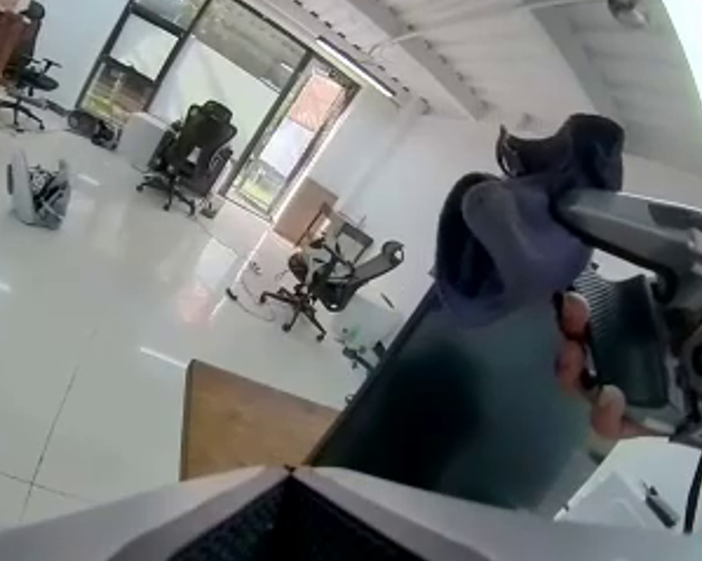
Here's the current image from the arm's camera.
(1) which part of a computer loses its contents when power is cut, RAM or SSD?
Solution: RAM
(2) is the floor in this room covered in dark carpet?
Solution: No, the floor is white and shiny, not dark carpet.
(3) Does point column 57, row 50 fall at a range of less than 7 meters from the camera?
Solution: Yes.
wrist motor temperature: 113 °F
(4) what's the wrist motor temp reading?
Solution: The wrist motor is reading 113 °F.
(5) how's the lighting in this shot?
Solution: It's bright, with daylight coming through the glass and reflections on the floor.
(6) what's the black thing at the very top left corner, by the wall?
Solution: It's a black office chair on a wheeled base.
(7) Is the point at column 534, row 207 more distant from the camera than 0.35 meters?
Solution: No.
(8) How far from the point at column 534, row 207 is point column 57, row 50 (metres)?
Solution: 5.55
